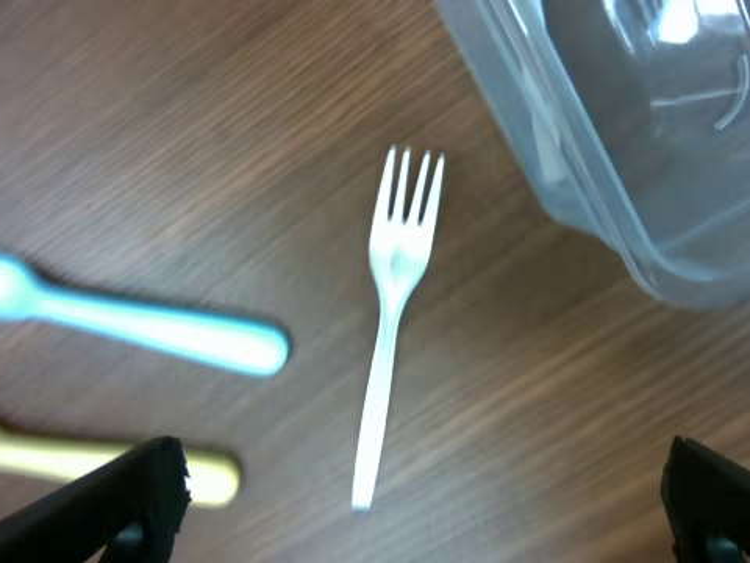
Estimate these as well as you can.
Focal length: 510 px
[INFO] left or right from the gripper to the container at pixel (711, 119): right
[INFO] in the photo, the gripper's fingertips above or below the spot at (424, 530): above
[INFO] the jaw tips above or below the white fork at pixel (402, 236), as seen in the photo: below
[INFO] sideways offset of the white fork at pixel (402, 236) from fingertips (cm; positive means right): -1.0
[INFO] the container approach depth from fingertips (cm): 15.6
